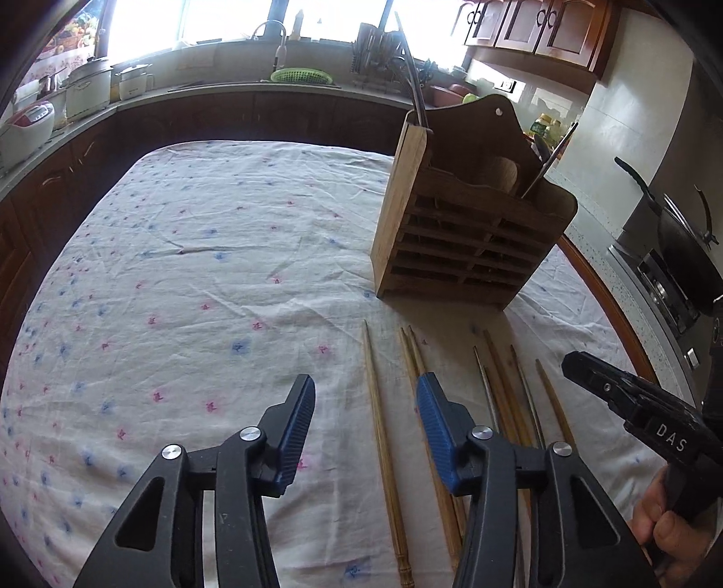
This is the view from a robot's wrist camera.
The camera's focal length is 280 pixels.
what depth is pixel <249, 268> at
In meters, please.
0.222 meters

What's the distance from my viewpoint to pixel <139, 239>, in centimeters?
21.1 centimeters

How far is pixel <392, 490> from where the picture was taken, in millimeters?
137 millimeters

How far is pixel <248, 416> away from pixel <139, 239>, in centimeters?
22.5 centimeters

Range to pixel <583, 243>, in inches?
15.5 inches

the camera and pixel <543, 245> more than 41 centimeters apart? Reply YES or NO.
NO

